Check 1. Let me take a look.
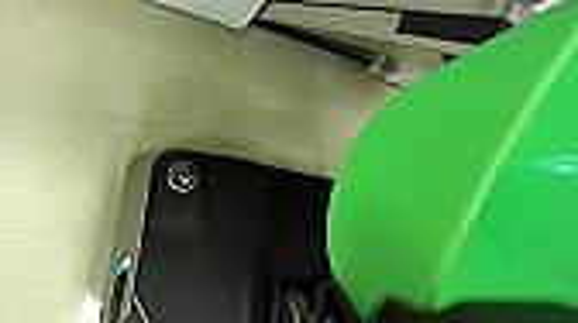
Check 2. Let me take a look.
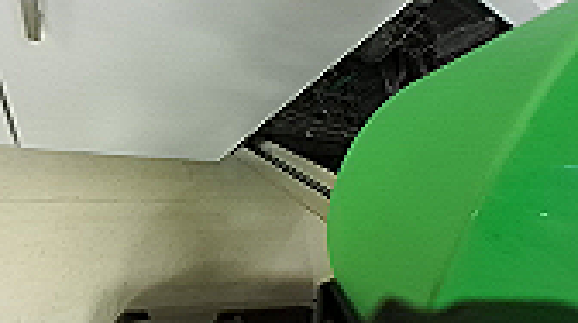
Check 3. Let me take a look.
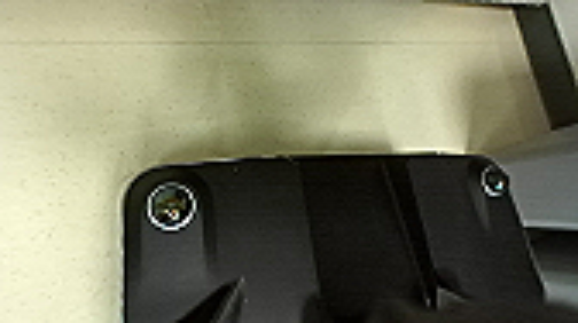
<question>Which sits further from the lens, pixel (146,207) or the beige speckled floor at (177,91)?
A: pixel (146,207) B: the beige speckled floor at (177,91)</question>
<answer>B</answer>
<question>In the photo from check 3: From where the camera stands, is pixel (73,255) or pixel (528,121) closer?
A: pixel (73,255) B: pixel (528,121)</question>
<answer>A</answer>
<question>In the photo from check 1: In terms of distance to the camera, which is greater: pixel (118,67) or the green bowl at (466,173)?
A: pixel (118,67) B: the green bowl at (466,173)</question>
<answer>A</answer>
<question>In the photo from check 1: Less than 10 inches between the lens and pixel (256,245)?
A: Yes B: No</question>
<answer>B</answer>
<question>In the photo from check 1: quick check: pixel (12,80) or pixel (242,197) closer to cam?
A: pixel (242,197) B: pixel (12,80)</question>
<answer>A</answer>
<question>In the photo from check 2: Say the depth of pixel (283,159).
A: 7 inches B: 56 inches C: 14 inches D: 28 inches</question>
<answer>D</answer>
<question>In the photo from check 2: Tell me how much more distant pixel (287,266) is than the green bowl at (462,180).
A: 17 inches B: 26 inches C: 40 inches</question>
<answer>C</answer>
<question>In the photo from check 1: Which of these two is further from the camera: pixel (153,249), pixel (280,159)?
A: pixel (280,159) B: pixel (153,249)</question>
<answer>A</answer>
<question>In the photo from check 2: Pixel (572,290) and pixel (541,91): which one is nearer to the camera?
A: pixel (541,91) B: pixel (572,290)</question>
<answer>A</answer>
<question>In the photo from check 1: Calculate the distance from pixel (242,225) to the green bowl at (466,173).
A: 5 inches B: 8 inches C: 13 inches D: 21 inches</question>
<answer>D</answer>
